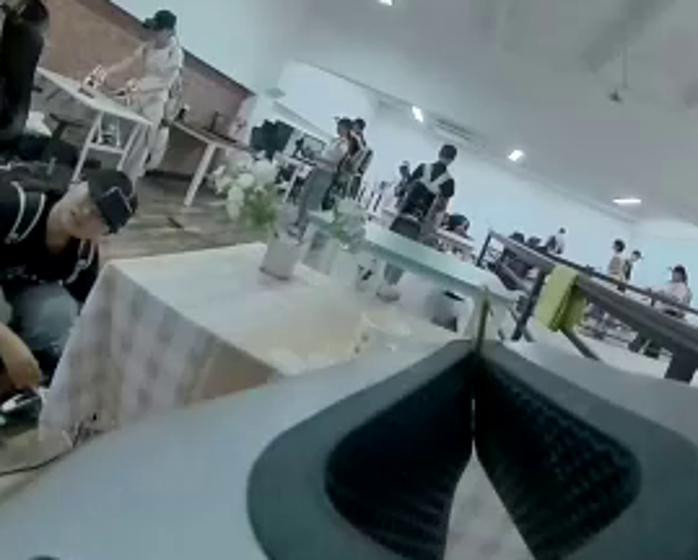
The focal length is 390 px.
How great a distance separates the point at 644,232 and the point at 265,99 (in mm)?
5206

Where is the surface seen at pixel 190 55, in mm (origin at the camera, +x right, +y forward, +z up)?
(-1702, 3510, 2084)

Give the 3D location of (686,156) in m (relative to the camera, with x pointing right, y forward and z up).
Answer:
(3.992, 3.379, 1.243)

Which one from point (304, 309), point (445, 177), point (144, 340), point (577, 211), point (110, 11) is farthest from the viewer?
point (577, 211)

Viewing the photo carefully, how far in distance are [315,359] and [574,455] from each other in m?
0.670

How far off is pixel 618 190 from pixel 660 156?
0.694m

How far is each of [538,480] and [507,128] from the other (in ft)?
15.672

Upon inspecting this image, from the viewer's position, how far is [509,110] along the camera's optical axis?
4057 millimetres

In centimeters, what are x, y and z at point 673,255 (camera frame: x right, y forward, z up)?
(389.4, 379.6, 4.6)

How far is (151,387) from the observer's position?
71.5 centimetres

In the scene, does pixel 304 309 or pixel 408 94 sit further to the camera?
pixel 408 94

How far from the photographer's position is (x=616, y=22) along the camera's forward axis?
2.627 m

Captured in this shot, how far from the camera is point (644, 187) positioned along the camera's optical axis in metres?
3.666

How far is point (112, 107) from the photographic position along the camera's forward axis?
2388 millimetres

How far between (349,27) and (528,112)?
262.1 centimetres

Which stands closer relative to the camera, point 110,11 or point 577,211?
point 110,11

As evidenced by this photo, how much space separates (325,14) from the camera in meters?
4.449

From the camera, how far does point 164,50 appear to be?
8.658ft

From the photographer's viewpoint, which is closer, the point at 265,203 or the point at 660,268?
the point at 265,203

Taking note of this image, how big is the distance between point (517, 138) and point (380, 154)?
1.787 metres

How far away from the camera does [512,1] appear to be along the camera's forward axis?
2945 mm

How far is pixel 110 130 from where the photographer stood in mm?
2490

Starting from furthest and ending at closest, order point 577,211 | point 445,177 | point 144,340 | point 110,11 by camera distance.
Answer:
point 577,211, point 445,177, point 110,11, point 144,340
